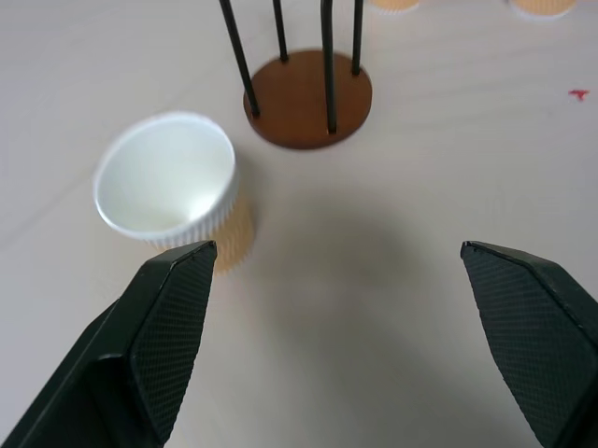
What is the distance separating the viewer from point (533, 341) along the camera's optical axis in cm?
7.3

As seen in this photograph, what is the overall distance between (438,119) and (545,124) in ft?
0.249

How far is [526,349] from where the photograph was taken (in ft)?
0.246

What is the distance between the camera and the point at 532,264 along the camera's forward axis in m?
0.077

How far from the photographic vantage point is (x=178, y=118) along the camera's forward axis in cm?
21.1

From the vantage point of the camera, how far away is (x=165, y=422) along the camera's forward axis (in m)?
0.069

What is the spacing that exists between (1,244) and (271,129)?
240 millimetres

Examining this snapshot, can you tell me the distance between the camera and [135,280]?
2.88 inches

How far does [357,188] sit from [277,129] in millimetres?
84

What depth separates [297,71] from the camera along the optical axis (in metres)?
0.325

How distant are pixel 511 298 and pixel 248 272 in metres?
0.190

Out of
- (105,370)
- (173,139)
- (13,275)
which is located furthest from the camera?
(13,275)

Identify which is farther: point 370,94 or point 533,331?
point 370,94

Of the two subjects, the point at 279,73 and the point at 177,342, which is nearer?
the point at 177,342

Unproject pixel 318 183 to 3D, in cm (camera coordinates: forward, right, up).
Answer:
(27.8, 1.4, 3.2)

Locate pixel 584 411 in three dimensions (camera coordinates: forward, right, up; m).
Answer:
(0.062, 0.049, -0.032)

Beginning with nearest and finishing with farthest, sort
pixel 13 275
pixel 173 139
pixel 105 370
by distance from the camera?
pixel 105 370
pixel 173 139
pixel 13 275

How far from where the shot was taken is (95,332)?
6.2 centimetres

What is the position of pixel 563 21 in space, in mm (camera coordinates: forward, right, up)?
(314, 229, 177)

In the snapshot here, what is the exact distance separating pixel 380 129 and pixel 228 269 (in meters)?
0.160

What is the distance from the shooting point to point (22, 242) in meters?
0.295

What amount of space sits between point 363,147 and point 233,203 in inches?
5.00
